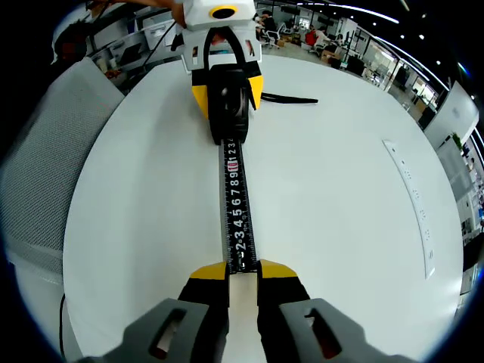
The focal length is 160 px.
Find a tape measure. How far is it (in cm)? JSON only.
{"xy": [239, 232], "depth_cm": 13.0}
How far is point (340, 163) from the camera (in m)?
0.187
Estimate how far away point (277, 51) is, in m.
2.637
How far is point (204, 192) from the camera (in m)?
0.158
